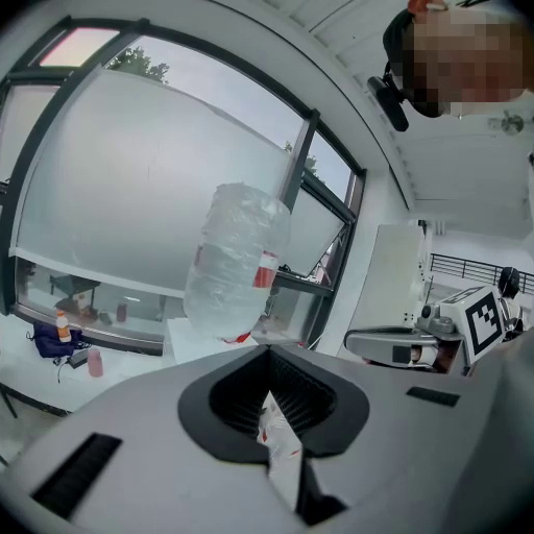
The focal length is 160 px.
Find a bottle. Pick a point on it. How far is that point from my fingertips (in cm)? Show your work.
Where the fingertips would meet: at (285, 340), depth ≈ 11.0 cm
Bottle: at (238, 260), depth ≈ 38.9 cm
Forward = object depth - fingertip depth = 38.9 - 11.0 = 27.9 cm
Right of the fingertips ≈ -9.8 cm
Down from the fingertips ≈ -7.3 cm
Straight-line distance = sqrt(forward^2 + right^2 + down^2) = sqrt(27.9^2 + (-9.8)^2 + (-7.3)^2) = 30.5 cm
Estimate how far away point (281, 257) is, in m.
0.483
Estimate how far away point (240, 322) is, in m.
0.434
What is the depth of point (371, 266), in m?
1.396
